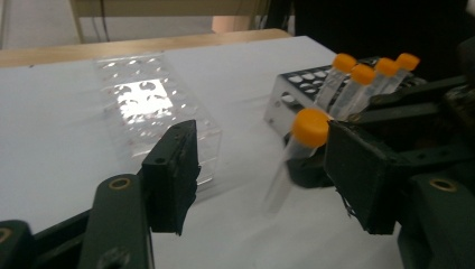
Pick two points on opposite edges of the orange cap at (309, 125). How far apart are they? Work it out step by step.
Actual size ≈ 2.1 cm
Endpoints: (309, 109), (309, 147)
Size in pixels = 147 - 109 = 38 px
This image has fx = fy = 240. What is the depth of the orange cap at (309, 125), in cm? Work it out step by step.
Distance = focal length * actual size / size in pixels = 240 * 2.1 / 38 = 13.3 cm
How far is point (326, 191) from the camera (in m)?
0.28
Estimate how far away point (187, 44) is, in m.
0.53
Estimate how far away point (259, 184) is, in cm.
26.9
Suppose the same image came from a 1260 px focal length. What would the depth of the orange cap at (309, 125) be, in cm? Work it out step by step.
Distance = focal length * actual size / size in pixels = 1260 * 2.1 / 38 = 69.6 cm
